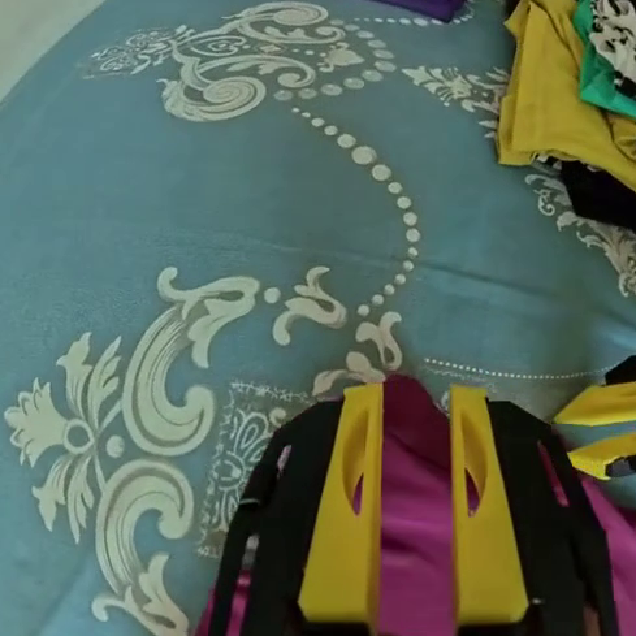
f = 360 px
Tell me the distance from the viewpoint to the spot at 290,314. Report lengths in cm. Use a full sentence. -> The distance between the lens and the spot at 290,314 is 26.1 centimetres.
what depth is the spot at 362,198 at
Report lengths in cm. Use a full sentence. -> In this image, the depth of the spot at 362,198 is roughly 29.5 centimetres.
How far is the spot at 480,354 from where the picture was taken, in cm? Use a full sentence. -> From where the picture was taken, the spot at 480,354 is about 25.1 centimetres away.
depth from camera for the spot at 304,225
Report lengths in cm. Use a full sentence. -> Measured from the camera, the spot at 304,225 is 28.6 centimetres away.
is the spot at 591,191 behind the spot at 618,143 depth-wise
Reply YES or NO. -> YES
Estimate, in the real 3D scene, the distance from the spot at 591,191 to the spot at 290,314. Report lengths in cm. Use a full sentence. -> The vector from the spot at 591,191 to the spot at 290,314 has a length of 30.6 centimetres.
